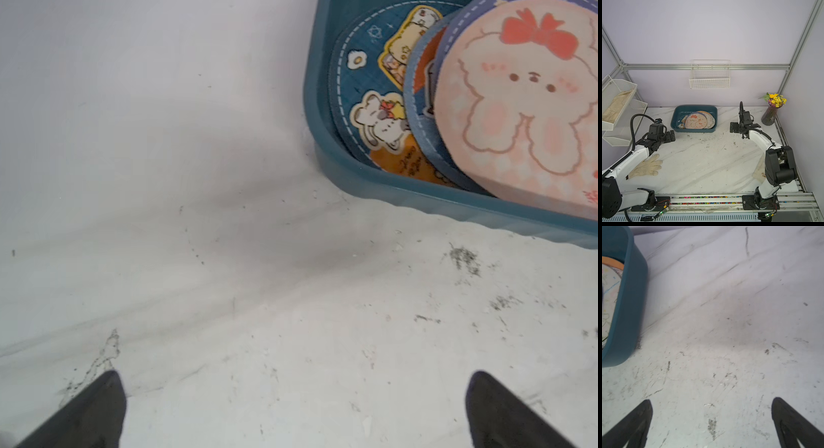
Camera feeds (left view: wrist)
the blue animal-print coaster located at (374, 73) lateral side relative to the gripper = right
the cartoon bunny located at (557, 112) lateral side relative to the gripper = right
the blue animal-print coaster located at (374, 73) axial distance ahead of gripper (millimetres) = 227
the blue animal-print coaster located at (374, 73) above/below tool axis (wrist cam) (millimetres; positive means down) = -49
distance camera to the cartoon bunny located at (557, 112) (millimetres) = 232
